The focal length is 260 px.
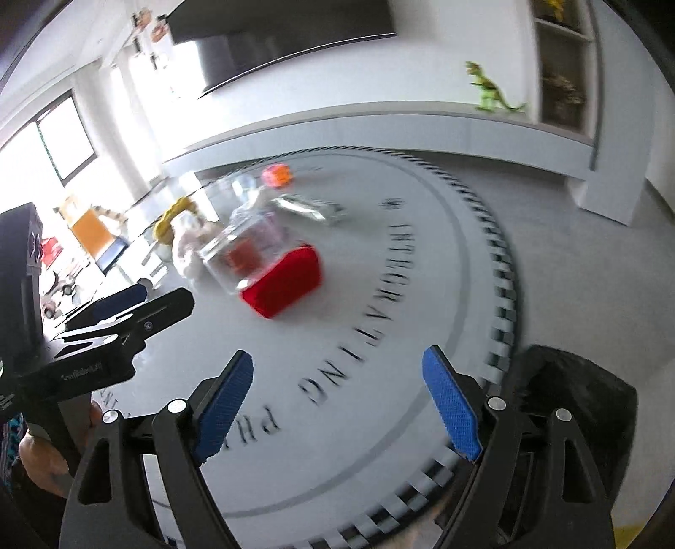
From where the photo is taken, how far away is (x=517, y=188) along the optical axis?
1.044m

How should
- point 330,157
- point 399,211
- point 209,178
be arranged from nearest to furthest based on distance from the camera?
point 399,211 → point 330,157 → point 209,178

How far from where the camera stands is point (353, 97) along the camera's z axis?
128.3 centimetres

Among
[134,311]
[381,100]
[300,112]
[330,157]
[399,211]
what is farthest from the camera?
[300,112]

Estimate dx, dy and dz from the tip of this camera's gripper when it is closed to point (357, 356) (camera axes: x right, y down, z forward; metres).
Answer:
(0.017, 0.024, 0.088)

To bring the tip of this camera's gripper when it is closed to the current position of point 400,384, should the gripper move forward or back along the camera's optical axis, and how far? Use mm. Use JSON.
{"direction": "forward", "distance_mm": 62}

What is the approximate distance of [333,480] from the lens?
0.487 ft

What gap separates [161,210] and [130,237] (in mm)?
472

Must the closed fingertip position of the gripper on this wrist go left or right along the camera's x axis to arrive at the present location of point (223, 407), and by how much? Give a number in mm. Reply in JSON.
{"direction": "left", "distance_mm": 41}

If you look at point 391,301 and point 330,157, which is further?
point 330,157

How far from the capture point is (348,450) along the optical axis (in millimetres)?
164

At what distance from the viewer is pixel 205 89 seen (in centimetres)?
148.0

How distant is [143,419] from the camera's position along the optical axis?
62 mm

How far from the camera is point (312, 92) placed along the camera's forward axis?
134.2cm

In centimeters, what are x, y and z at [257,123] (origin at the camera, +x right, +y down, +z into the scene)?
(-60.8, -123.8, 163.3)

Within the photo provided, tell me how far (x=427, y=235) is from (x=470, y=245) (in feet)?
0.181

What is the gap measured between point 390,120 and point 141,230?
2.555 metres

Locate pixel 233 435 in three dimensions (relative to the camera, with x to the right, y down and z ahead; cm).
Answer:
(-8.9, 13.0, 18.4)

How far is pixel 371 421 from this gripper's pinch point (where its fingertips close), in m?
0.084

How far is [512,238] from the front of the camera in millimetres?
268

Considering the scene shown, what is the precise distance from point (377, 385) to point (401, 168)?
0.389 m

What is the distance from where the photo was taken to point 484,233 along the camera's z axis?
282 mm

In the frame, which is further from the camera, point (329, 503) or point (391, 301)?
point (391, 301)

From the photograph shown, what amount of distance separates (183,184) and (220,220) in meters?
2.983

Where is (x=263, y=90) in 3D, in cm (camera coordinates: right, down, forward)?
(-52.7, -139.8, 142.1)

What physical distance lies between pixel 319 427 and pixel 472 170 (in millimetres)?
1515
